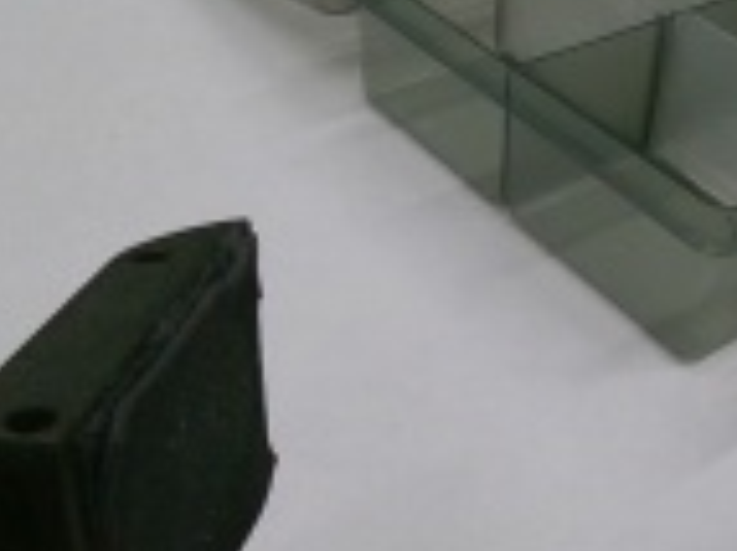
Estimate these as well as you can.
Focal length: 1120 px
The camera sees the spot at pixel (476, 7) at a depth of 31 centimeters.
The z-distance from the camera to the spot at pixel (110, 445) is 7 centimeters.
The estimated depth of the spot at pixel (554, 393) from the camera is 22 centimeters.
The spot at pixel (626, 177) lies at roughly 21 centimeters from the camera.
